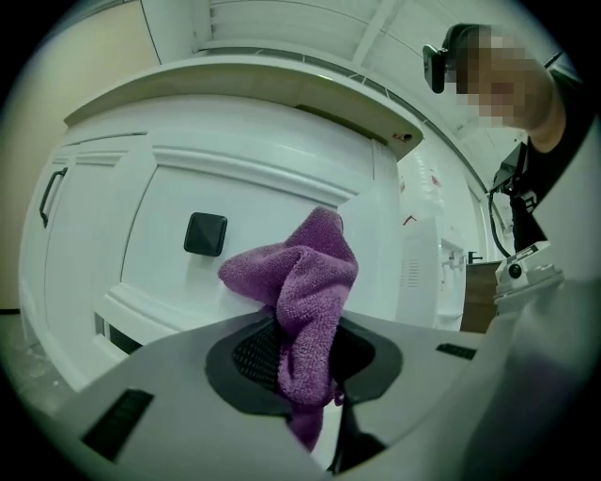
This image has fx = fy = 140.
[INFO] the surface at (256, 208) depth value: 11.9 centimeters
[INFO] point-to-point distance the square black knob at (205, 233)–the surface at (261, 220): 4.6 centimeters
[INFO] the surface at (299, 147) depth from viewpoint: 14.6 centimeters
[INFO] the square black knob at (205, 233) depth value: 9.0 centimeters
